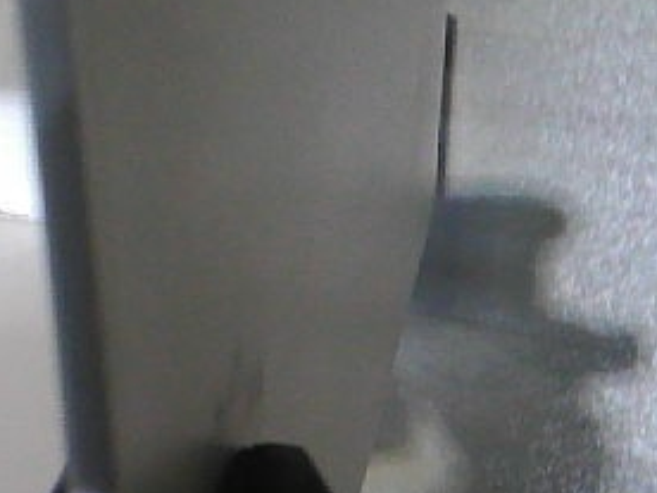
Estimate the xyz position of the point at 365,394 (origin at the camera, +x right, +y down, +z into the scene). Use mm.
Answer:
(7, 27, 221)

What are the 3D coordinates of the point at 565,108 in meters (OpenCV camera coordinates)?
(0.144, -0.085, 0.745)

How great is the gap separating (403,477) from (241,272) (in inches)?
26.74

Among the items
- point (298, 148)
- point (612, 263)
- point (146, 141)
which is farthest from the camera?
point (612, 263)

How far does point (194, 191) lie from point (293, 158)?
46 mm

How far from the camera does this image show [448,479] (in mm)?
769

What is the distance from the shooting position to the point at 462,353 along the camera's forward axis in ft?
2.509

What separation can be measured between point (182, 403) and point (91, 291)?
23 millimetres

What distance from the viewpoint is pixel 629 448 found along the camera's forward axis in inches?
29.17

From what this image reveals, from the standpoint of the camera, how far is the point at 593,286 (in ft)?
2.442

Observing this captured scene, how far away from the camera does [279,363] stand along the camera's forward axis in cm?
14.0

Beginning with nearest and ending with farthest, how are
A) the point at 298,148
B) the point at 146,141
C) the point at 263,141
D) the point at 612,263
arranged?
the point at 146,141 < the point at 263,141 < the point at 298,148 < the point at 612,263

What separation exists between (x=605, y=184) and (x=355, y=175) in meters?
0.575

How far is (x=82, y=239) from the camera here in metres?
0.075

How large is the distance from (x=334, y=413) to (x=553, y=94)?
59.0cm

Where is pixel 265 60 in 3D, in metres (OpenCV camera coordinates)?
(-0.006, -0.019, 0.120)

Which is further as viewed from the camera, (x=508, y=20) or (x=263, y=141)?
(x=508, y=20)

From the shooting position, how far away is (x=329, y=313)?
0.565ft

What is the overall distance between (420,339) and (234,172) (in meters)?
0.667

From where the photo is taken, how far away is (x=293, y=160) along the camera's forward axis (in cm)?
14.3

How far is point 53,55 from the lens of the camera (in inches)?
2.74

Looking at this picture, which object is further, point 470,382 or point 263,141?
point 470,382

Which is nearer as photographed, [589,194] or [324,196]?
[324,196]
